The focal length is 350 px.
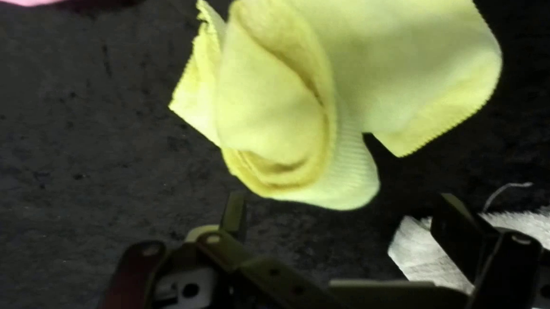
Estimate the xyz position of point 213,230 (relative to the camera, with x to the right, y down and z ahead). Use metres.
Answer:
(-0.021, 0.026, 0.117)

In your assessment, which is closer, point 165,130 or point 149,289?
point 149,289

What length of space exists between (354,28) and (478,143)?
0.130 m

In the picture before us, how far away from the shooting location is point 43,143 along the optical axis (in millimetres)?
244

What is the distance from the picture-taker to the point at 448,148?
0.766 feet

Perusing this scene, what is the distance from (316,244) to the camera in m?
0.267

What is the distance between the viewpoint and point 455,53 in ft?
0.556

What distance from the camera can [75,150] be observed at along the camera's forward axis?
24.5cm

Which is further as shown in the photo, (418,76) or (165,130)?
(165,130)

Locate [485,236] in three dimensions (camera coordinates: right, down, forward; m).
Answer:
(0.075, 0.029, 0.124)

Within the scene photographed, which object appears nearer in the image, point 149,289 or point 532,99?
point 149,289

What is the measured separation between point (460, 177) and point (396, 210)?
0.049m

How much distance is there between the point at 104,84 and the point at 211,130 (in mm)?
77

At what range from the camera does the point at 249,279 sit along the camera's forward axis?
0.088 m

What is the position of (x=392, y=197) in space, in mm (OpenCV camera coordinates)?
(84, 30, 249)

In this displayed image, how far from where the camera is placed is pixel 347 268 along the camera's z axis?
275 mm

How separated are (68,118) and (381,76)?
20.3 centimetres

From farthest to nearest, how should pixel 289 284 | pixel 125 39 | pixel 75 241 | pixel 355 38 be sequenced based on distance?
pixel 75 241
pixel 125 39
pixel 355 38
pixel 289 284

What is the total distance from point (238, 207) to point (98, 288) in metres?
0.223

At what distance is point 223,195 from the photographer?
254mm

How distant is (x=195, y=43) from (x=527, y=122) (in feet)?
0.703

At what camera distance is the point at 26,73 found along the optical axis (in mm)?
226

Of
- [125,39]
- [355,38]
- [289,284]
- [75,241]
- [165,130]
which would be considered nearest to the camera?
[289,284]
